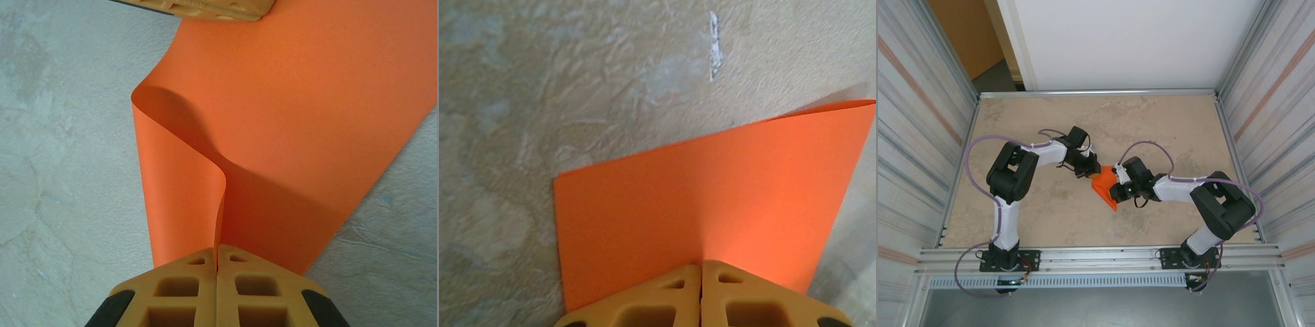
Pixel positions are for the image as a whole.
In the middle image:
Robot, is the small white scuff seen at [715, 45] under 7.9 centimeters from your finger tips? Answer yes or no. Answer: yes
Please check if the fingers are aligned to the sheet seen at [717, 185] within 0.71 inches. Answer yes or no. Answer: no
